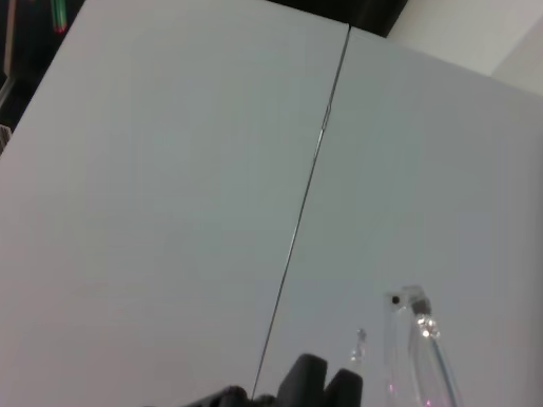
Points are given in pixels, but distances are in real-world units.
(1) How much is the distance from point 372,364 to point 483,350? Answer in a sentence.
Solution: A string stretched from point 372,364 to point 483,350 would measure 136 mm.
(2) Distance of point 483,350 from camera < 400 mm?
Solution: No.
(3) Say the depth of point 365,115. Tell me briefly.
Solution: Measured from the camera, point 365,115 is 866 mm away.
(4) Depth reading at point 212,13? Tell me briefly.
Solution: Looking through the camera, point 212,13 is about 903 mm away.
